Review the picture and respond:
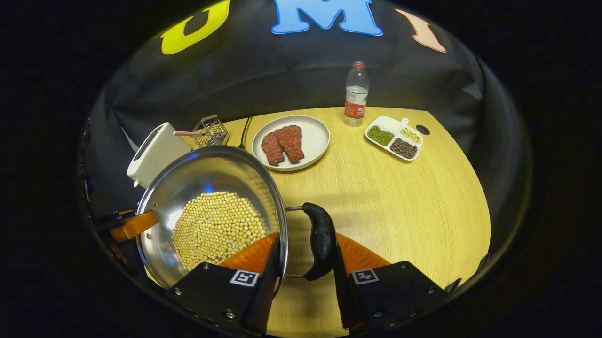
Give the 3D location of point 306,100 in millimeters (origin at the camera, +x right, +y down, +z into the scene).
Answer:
(17, -288, 472)

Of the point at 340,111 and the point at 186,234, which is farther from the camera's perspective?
the point at 340,111

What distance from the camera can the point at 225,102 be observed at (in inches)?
17.24

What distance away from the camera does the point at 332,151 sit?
0.372 meters

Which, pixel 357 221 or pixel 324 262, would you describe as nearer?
pixel 324 262

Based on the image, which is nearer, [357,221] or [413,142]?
[357,221]

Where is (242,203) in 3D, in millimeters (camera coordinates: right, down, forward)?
(-90, 53, 212)

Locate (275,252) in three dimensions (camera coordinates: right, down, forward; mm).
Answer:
(-21, 72, 103)

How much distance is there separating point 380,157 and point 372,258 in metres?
0.317

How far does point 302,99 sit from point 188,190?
46.2 cm

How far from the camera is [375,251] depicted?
0.216 m

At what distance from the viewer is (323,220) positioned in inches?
4.94

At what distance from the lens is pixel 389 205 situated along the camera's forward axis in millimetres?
265

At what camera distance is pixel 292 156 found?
0.348 metres

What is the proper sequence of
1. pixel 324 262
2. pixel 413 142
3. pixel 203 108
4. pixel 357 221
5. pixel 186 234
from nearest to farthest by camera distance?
pixel 324 262 < pixel 186 234 < pixel 357 221 < pixel 413 142 < pixel 203 108

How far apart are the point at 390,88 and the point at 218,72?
588mm

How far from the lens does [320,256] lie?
0.105 metres

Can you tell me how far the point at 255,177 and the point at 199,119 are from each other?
51.7 centimetres

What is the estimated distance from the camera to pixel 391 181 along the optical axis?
0.295 meters

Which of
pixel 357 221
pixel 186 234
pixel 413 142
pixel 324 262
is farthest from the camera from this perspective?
pixel 413 142

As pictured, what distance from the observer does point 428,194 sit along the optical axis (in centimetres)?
25.4

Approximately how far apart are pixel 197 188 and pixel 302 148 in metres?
0.269

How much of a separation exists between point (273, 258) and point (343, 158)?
0.307 meters
